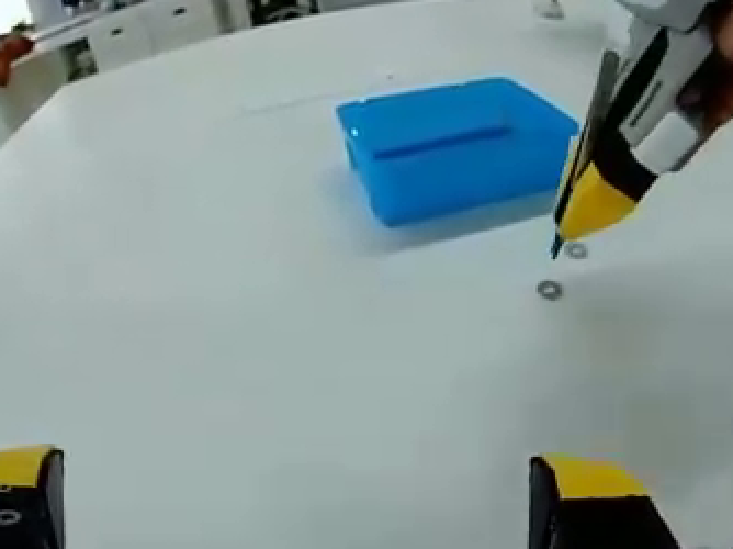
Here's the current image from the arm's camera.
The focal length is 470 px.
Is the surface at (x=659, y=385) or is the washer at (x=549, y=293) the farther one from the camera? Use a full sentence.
Of the surface at (x=659, y=385) and the washer at (x=549, y=293), the more distant from the viewpoint is the washer at (x=549, y=293).
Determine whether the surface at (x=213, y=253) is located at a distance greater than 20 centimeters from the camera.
Yep.
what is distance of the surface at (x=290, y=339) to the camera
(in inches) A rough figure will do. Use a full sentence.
The surface at (x=290, y=339) is at a depth of 10 inches.
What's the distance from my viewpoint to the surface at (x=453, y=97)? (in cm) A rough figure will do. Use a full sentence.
The z-distance from the camera to the surface at (x=453, y=97) is 39 centimeters.
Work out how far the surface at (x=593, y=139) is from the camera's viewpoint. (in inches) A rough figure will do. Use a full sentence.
From where the picture was taken, the surface at (x=593, y=139) is about 8 inches away.
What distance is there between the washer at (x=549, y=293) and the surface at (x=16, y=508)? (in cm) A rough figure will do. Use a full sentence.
In the real scene, the washer at (x=549, y=293) and the surface at (x=16, y=508) are separated by 27 centimeters, point to point.
